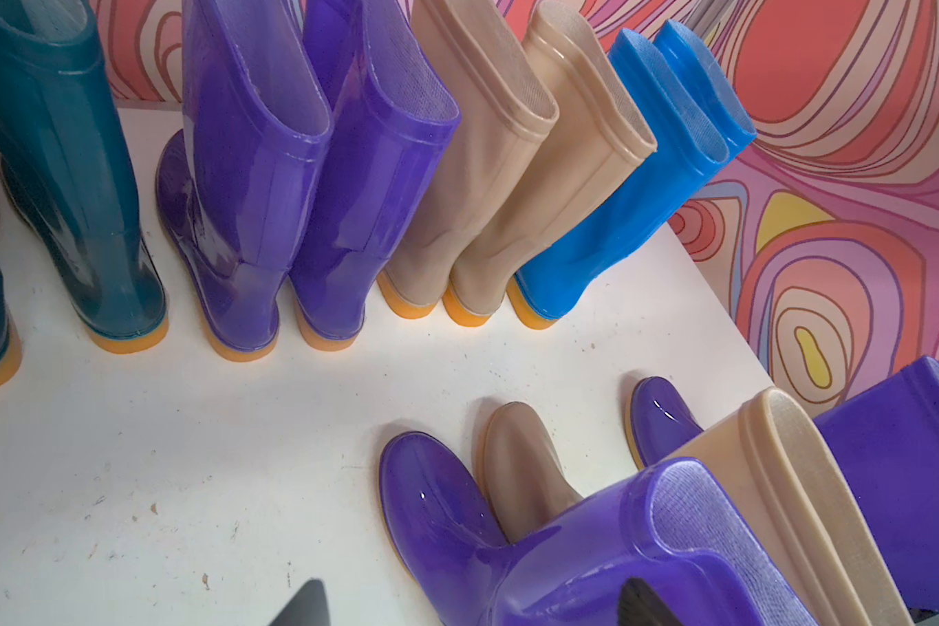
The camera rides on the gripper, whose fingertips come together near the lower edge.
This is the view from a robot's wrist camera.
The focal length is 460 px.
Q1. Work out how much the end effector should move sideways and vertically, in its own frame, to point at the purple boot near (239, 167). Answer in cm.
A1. 11.5 cm to the left and 5.8 cm up.

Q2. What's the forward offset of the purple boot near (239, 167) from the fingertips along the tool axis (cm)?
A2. Approx. 17.8 cm.

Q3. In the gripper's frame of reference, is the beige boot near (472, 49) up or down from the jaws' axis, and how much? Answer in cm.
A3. 11.3 cm up.

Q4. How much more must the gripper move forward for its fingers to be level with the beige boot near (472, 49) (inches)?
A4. Approx. 11.4 in.

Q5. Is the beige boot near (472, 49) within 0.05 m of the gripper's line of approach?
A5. No.

